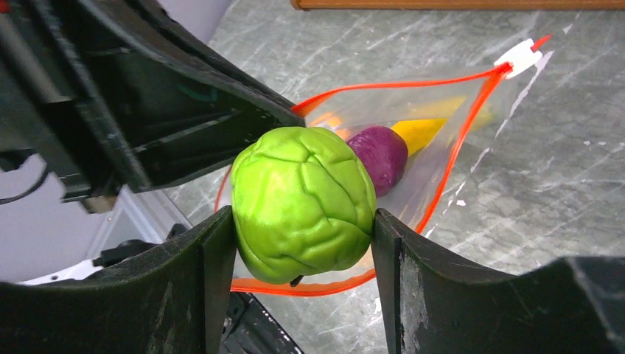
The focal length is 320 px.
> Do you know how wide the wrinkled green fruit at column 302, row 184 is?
58 millimetres
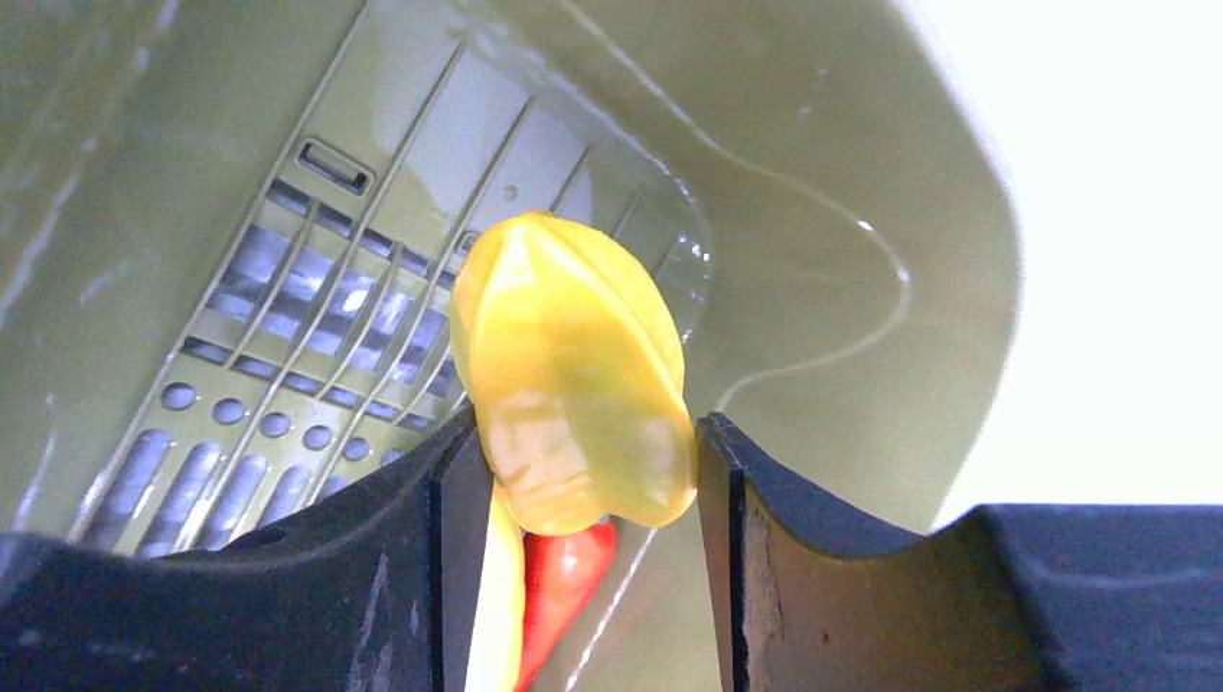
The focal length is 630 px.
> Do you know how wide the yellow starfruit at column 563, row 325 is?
47 millimetres
